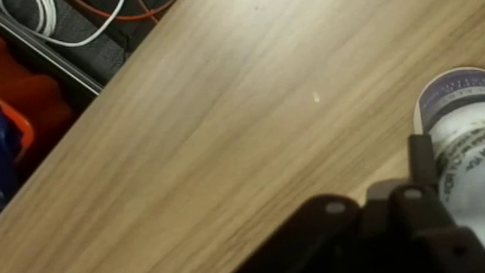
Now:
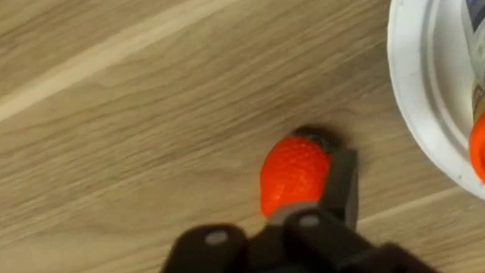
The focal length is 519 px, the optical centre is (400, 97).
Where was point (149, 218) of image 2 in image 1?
out of view
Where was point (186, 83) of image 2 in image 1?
hidden
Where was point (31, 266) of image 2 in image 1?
out of view
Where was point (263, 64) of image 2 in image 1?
out of view
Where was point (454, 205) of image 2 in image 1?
out of view
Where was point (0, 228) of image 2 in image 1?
out of view
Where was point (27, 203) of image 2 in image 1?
out of view
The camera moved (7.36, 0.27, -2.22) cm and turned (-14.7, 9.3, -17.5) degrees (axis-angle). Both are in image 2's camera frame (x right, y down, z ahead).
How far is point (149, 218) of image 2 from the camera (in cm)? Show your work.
Same point in image 1: out of view, so can't triangulate
Depth ≈ 33.1 cm
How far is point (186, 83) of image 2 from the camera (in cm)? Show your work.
Same point in image 1: hidden, so can't triangulate
Depth ≈ 27.9 cm
